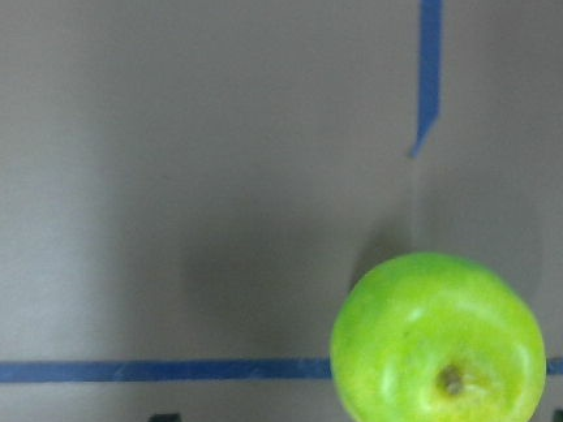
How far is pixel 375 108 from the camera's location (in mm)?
262

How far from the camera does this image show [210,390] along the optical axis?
27.9 cm

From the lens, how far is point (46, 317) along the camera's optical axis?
10.72 inches

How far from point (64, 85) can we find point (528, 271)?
0.221 metres

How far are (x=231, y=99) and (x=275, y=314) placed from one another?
9.8 cm

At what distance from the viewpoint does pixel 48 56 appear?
0.257 m

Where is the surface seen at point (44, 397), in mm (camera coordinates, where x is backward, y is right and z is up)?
(-278, -106, -84)

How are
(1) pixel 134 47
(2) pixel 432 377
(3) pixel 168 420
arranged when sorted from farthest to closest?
(1) pixel 134 47, (2) pixel 432 377, (3) pixel 168 420

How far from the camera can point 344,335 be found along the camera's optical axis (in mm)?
234

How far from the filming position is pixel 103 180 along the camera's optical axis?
26.4 cm

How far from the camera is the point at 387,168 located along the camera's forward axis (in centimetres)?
26.6

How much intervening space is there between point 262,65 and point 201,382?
0.144 meters

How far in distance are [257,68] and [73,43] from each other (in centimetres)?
7.6

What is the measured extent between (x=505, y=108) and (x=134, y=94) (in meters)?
0.161

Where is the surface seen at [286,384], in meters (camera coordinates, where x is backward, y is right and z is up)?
(-0.279, 0.002, -0.080)

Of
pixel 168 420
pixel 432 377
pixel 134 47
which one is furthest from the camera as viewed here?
pixel 134 47

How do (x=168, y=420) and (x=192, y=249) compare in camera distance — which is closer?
(x=168, y=420)

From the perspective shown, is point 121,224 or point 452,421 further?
point 121,224

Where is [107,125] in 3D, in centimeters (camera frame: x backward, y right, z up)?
(-26.1, -7.4, 3.6)

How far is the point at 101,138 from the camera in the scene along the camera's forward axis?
262 millimetres

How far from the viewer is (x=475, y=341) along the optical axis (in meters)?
0.215

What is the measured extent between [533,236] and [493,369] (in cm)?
8.4
